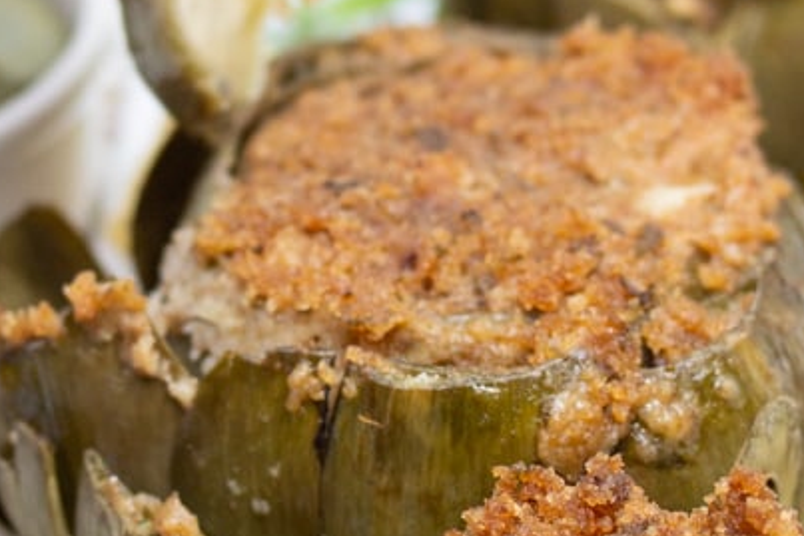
Operator: Sanity check: how long is the breadcrumb stuffing at (x=491, y=208) really in mm?
Robot: The object referred to as the breadcrumb stuffing at (x=491, y=208) is roughly 72 mm long.
Operator: Depth of the breadcrumb stuffing at (x=491, y=208) from the viewer in mm?
Robot: From the viewpoint of this photo, the breadcrumb stuffing at (x=491, y=208) is 493 mm away.
